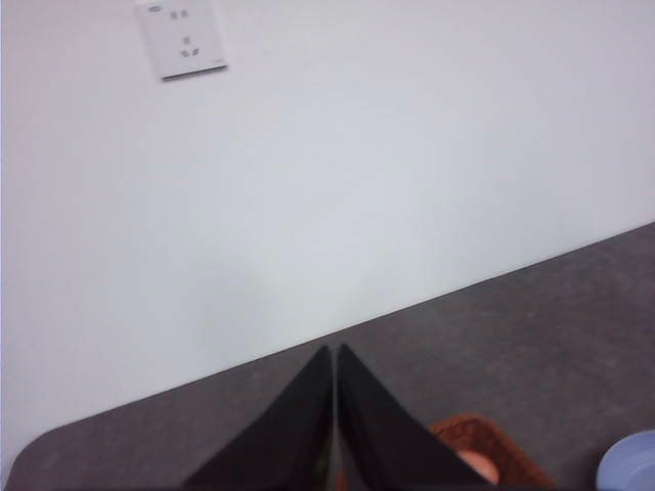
(1) How far is the point at (609,243) from where the picture was taken in mm? Return JSON.
Solution: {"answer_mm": 994}
(2) How far is the point at (470,129) from where the picture was taken in mm? Return JSON.
Solution: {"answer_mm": 807}
(3) How far is the point at (497,166) from where the picture was taken in mm? Return JSON.
Solution: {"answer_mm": 855}
